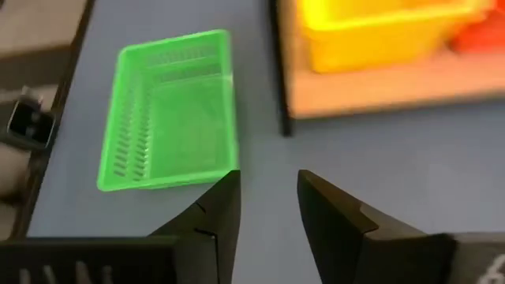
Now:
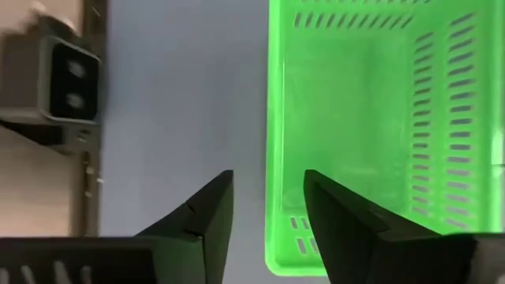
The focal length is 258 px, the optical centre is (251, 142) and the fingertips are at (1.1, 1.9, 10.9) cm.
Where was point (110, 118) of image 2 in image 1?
[59, 142]
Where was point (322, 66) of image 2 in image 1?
[171, 102]
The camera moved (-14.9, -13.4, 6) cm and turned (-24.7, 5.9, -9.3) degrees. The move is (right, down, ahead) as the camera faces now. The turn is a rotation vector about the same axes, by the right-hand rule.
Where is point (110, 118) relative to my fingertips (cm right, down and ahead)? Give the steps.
Same point in image 1: (59, 142)
Lens distortion: small
Without the rotation = (59, 142) rotated by (24.7, -5.9, 9.3) degrees = (-4, -26)
Disparity in y = -26 - 118 = -144 px
Pixels from centre = -26 - 142 = -168 px
Depth = (focal length × move down - pixels from centre × move ahead) / disparity = (258 × (-13.4) - (-168) × 6) / (-144) = (-3457.2 - (-1008)) / (-144) = -2449.2 / (-144) = 17.0 cm
Right of the camera = (x - centre x) × depth / focal length = (110 - 251) × 17.0 / 258 = -9.3 cm
Down from the camera = (y - centre y) × depth / focal length = (118 - 142) × 17.0 / 258 = -1.6 cm
From the fingertips = (right, down, depth) - fingertips = (-9.3, -1.6, 17.0) - (1.1, 1.9, 10.9) = (-10.4, -3.5, 6.1) cm
Between the fingers? no
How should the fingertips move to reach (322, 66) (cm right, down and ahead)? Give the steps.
Same point in image 1: (171, 102)
Lens distortion: small
Without the rotation = (171, 102) rotated by (24.7, -5.9, 9.3) degrees = (141, -53)
Disparity in x = 141 - 322 = -181 px
Pixels from centre = 141 - 251 = -110 px
Depth = (focal length × move right - pixels from centre × move ahead) / disparity = (258 × (-14.9) - (-110) × 6) / (-181) = (-3844.2 - (-660)) / (-181) = -3184.2 / (-181) = 17.6 cm
Right of the camera = (x - centre x) × depth / focal length = (322 - 251) × 17.6 / 258 = 4.8 cm
Down from the camera = (y - centre y) × depth / focal length = (66 - 142) × 17.6 / 258 = -5.2 cm
From the fingertips = (right, down, depth) - fingertips = (4.8, -5.2, 17.6) - (1.1, 1.9, 10.9) = (3.7, -7.1, 6.7) cm
Between the fingers? no
